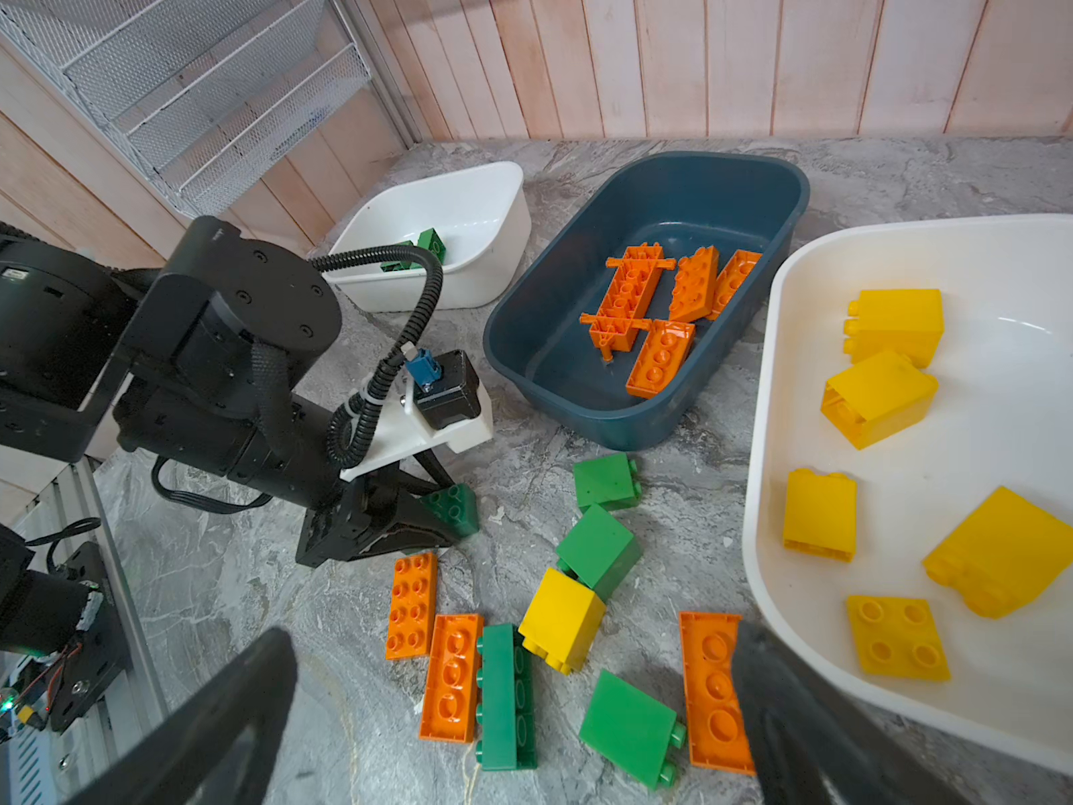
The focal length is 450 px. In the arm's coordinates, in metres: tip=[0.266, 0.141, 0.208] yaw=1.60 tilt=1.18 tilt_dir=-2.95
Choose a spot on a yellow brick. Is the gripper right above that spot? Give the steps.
Yellow brick: pixel (1006, 551)
Going straight down, the gripper lands at: (636, 724)
Gap right in the image ≈ 0.172 m
Gap up in the image ≈ 0.052 m
Image right, in the arm's axes = (cos(yaw), sin(yaw)) = (cos(1.60), sin(1.60)) = (-0.029, 1.000)
Image up, in the arm's axes = (-sin(yaw), cos(yaw)) = (-1.000, -0.029)
Move = gap right × image right + gap up × image up = 0.172 × (-0.029, 1.000) + 0.052 × (-1.000, -0.029) = (-0.057, 0.170) m
Goal = tip + move = (0.266, 0.141) + (-0.057, 0.170) = (0.209, 0.311) m
Length of the move = √((-0.057)² + 0.170²) = 0.179 m
Lined up (within 0.02 m)? 0.179 ≥ 0.02, so no
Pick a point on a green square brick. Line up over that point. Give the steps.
Green square brick: pixel (609, 488)
Going straight down, the gripper lands at: (636, 724)
Gap right in the image ≈ 0.003 m
Gap up in the image ≈ 0.123 m
Image right, in the arm's axes = (cos(yaw), sin(yaw)) = (cos(1.60), sin(1.60)) = (-0.029, 1.000)
Image up, in the arm's axes = (-sin(yaw), cos(yaw)) = (-1.000, -0.029)
Move = gap right × image right + gap up × image up = 0.003 × (-0.029, 1.000) + 0.123 × (-1.000, -0.029) = (-0.123, -0.001) m
Goal = tip + move = (0.266, 0.141) + (-0.123, -0.001) = (0.143, 0.140) m
Length of the move = √((-0.123)² + (-0.001)²) = 0.123 m
Lined up before moving (within 0.02 m)? 0.123 ≥ 0.02, so no
